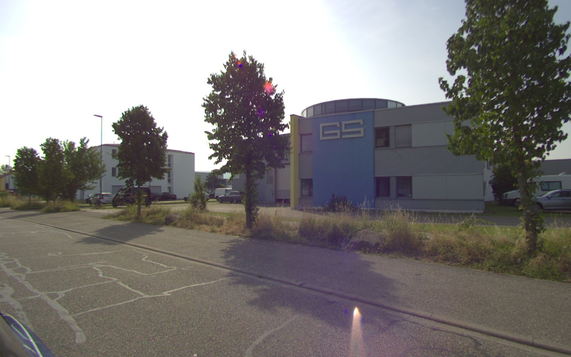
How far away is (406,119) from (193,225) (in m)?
15.6

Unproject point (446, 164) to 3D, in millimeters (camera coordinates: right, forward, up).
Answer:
(10092, 20149, 853)

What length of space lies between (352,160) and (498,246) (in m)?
16.5

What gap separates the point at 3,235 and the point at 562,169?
84848 mm

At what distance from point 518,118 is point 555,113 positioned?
81 centimetres

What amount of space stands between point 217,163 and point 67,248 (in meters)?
4.92

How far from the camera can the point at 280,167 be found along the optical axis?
1059 cm

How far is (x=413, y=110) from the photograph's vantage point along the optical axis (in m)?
21.2

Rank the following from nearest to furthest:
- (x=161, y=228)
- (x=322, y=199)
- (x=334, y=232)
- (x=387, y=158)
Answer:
(x=334, y=232) → (x=161, y=228) → (x=387, y=158) → (x=322, y=199)

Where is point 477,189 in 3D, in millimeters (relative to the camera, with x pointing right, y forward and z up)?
(11591, 19345, -636)

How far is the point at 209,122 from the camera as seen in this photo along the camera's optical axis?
37.7 feet

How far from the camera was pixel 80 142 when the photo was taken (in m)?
35.8

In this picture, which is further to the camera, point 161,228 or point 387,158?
point 387,158

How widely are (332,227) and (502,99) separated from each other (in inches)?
182

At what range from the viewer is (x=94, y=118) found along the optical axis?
28.8 m

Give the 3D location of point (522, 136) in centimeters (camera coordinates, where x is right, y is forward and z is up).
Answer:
(430, 583, 73)

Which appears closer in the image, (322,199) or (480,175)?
(480,175)

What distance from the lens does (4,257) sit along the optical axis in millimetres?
7598

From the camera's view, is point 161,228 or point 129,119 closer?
point 161,228

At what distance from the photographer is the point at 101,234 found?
12.2 meters

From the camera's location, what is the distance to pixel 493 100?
623 cm

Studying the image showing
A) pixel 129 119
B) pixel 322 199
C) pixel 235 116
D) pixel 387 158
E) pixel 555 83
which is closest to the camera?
pixel 555 83

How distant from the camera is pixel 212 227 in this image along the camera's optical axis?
12923 millimetres
